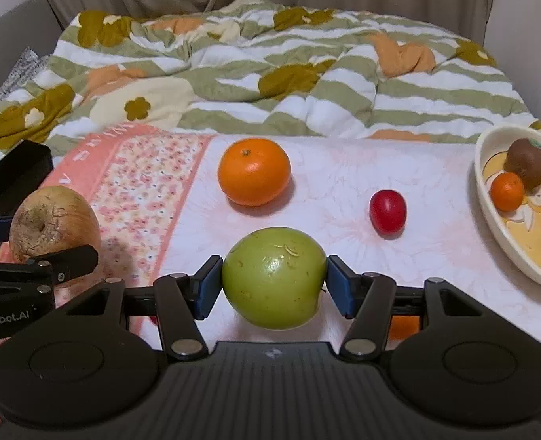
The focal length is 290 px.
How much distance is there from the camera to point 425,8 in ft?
3.102

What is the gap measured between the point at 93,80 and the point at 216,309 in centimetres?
84.2

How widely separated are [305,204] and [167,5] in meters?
1.271

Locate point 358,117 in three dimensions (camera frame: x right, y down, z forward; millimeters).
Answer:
(178, -204, 550)

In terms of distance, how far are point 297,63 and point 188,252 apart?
2.146 ft

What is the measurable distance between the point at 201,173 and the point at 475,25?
1.355 metres

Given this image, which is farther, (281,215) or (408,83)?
(408,83)

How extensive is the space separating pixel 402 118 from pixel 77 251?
0.625 m

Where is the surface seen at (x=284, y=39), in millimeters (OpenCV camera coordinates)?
(43, -548, 782)

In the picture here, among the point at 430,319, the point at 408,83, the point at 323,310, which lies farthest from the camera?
the point at 408,83

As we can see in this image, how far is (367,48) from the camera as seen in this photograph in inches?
25.07

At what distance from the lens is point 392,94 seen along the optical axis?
0.630 meters

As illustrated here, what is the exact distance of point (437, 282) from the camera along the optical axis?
0.087 metres

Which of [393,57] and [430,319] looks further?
[393,57]

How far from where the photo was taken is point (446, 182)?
242mm

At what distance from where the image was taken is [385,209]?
0.689ft

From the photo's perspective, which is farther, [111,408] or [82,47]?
[82,47]

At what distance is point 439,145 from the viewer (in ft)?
0.921

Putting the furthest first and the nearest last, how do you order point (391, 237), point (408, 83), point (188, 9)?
point (188, 9) > point (408, 83) > point (391, 237)

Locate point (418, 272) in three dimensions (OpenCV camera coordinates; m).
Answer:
(0.111, 0.042, 0.201)

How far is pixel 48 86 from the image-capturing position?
0.719 metres

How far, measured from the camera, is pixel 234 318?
0.645 ft

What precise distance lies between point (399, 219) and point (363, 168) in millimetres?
70
